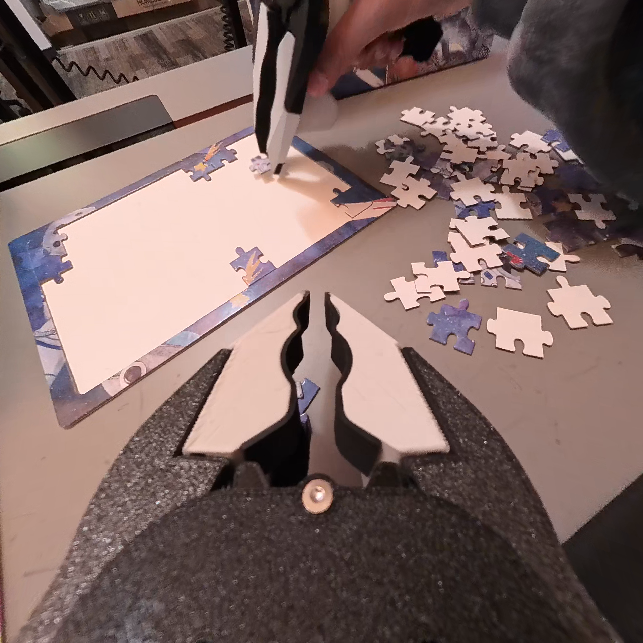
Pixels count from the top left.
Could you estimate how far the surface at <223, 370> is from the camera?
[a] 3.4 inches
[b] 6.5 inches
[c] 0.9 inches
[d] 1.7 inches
a
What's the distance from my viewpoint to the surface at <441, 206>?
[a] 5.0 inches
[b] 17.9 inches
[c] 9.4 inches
c
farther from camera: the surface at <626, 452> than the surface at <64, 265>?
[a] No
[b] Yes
a
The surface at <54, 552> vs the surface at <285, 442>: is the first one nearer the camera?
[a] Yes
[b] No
b
